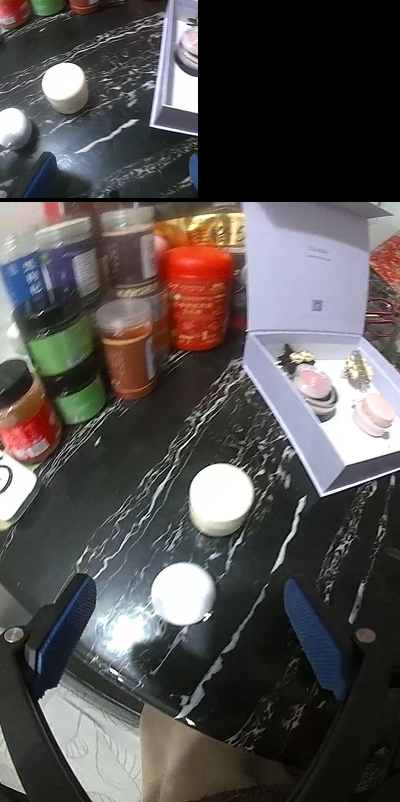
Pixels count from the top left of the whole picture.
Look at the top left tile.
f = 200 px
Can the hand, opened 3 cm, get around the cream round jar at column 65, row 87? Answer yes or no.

no

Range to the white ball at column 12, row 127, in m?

Measured from the camera, the white ball at column 12, row 127 is 0.210 m away.

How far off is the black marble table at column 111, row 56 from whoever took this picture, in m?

The distance between the lens and the black marble table at column 111, row 56 is 0.311 m.

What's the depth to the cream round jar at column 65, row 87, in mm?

From where the picture was taken, the cream round jar at column 65, row 87 is about 225 mm away.

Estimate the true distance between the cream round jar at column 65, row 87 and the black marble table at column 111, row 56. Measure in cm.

Measured in 3D, the distance from the cream round jar at column 65, row 87 to the black marble table at column 111, row 56 is 11.3 cm.

